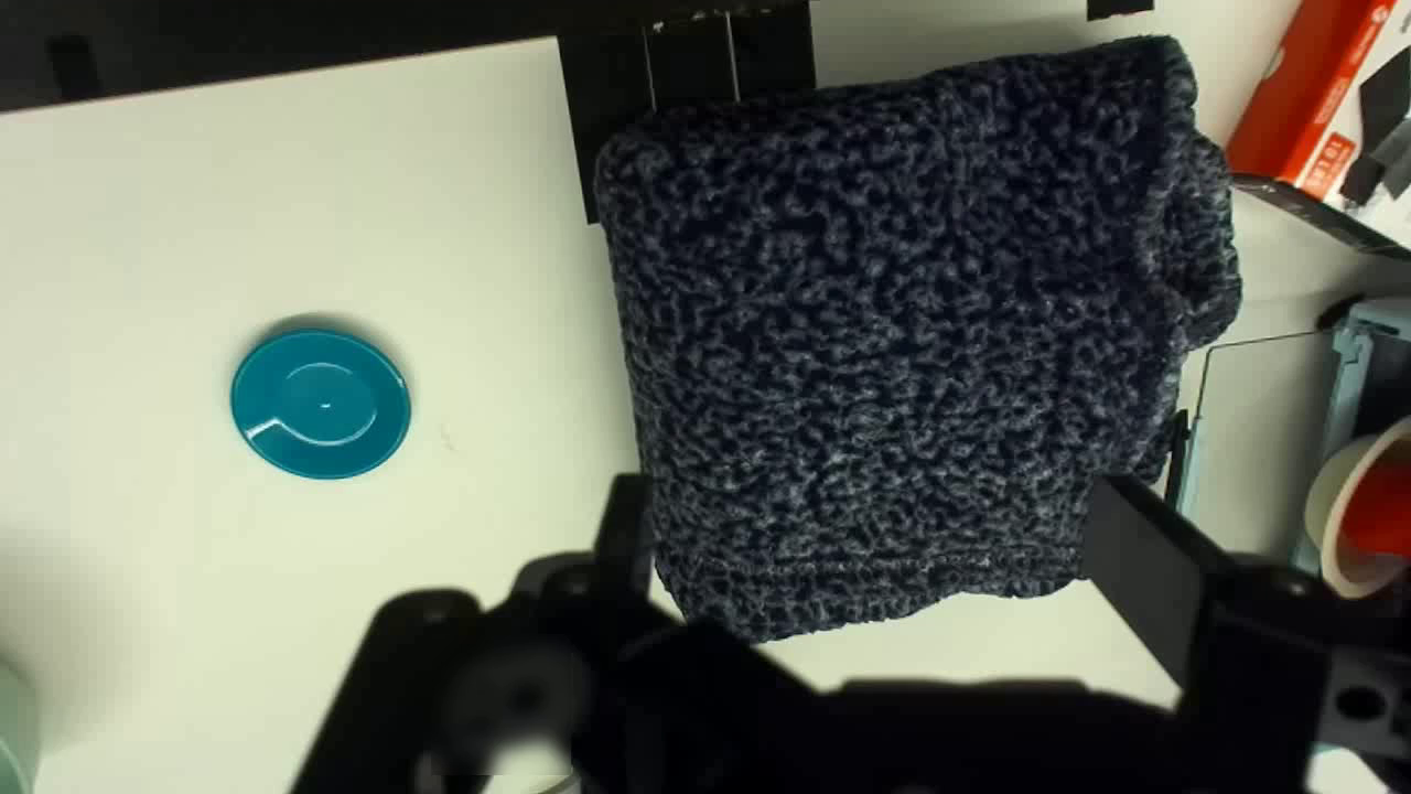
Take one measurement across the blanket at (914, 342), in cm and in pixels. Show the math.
Physical size ≈ 36.9 cm
Opposite edges: (630, 390), (1243, 288)
Apparent size = √((1243 − 630)² + (390 − 288)²) = 621 px
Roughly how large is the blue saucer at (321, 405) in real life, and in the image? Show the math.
Physical size ≈ 9.7 cm
Opposite edges: (302, 477), (338, 329)
Apparent size = √((338 − 302)² + (477 − 329)²) = 152 px
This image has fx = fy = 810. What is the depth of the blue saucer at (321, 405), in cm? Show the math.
Depth = focal length × physical size / apparent size = 810 × 9.7 / 152 = 51.7 cm
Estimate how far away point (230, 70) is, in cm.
43.8
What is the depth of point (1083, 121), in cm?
40.3
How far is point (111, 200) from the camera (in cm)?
43.9
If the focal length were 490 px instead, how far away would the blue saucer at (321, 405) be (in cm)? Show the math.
Depth = focal length × physical size / apparent size = 490 × 9.7 / 152 = 31.3 cm
